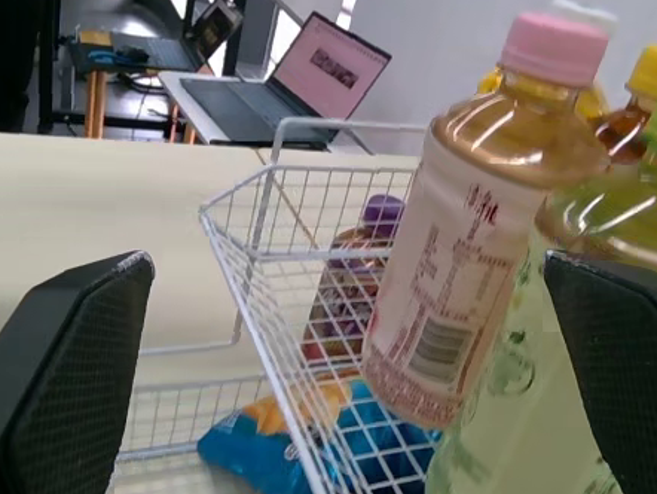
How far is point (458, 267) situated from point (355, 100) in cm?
106.1

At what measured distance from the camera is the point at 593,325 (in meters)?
0.09

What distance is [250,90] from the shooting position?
4.335 feet

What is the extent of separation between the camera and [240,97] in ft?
4.13

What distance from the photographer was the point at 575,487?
5.97 inches

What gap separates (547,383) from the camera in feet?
0.48

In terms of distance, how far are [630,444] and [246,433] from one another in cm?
28.0

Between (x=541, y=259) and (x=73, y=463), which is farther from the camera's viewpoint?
(x=541, y=259)

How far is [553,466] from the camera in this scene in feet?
0.50

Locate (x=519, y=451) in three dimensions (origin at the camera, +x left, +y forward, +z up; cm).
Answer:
(-5.0, 15.8, -5.4)

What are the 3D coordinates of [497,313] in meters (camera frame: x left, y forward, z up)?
(-0.058, 0.204, -0.023)

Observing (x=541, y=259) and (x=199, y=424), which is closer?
(x=541, y=259)

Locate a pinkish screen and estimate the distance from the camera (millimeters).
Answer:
(333, 78), 1259 millimeters

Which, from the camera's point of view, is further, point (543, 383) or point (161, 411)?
point (161, 411)

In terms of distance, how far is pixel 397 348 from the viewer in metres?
0.23

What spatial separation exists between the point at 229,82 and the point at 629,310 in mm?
1339

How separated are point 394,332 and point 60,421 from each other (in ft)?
0.56

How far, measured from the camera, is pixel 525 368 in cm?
15.3
